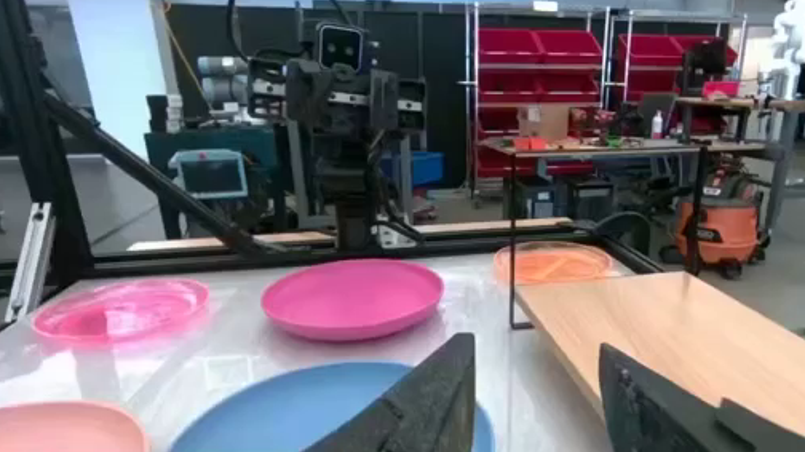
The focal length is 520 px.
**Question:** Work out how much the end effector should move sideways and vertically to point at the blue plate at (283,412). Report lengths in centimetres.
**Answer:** 14.7 cm to the left, 16.6 cm down

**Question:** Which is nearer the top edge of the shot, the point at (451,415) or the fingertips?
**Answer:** the fingertips

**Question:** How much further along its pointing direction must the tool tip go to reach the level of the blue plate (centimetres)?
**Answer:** approx. 20.0 cm

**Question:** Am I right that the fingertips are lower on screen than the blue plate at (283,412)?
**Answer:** no

